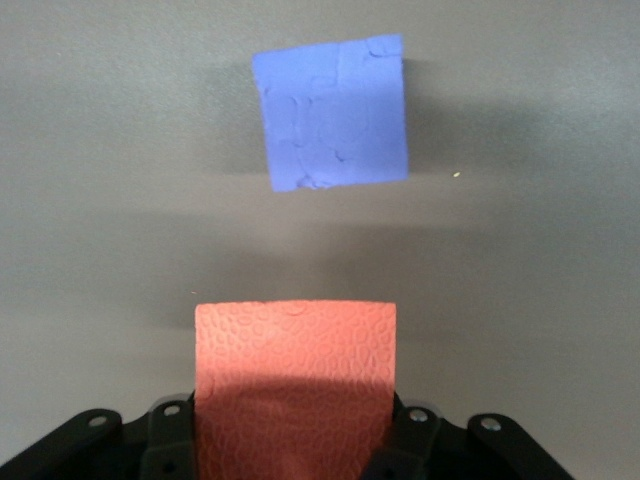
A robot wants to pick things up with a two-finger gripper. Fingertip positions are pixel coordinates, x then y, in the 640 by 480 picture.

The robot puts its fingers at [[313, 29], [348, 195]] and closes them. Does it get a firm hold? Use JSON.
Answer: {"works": true}

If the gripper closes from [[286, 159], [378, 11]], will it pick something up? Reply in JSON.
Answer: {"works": false, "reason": "finger_hits_object"}

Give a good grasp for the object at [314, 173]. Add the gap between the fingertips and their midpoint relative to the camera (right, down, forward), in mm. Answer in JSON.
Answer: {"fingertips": [[251, 127], [417, 106]], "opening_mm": 83, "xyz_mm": [5, -64, 193]}

